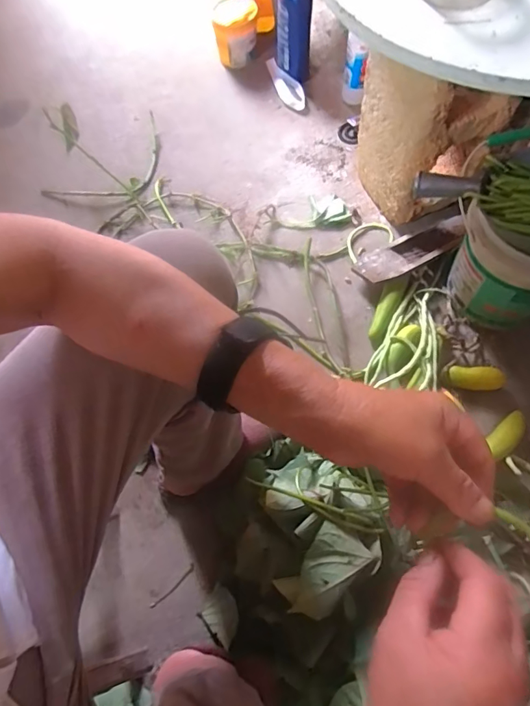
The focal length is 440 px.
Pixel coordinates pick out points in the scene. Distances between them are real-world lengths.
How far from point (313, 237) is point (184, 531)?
1.920 ft

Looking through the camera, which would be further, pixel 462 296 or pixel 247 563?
pixel 462 296

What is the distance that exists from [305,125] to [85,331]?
921 mm

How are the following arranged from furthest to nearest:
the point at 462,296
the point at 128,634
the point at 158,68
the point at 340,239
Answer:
the point at 158,68 > the point at 340,239 > the point at 462,296 > the point at 128,634

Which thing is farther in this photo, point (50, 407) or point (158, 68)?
point (158, 68)

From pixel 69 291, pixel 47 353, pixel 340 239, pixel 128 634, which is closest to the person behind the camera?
pixel 69 291

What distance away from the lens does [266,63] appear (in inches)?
43.69

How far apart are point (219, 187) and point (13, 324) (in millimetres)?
752

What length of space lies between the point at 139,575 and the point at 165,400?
399 mm

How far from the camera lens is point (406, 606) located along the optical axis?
0.240 metres

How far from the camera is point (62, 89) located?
1125 mm

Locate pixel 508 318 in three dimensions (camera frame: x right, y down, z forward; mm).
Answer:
(399, -57, 728)

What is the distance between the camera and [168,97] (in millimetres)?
1108

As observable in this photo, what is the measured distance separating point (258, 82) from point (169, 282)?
1.022 m

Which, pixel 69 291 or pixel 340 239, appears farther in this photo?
pixel 340 239

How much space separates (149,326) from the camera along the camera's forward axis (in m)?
0.276

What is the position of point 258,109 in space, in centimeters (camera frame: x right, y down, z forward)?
(-1.5, -58.1, 105.9)

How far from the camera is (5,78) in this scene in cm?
118.3

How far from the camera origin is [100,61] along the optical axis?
1.134 metres

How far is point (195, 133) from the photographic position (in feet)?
3.407

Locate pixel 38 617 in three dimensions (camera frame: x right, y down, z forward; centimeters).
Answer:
(-16.3, 19.1, 32.1)

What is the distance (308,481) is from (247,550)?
0.127 meters

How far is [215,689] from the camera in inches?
19.02
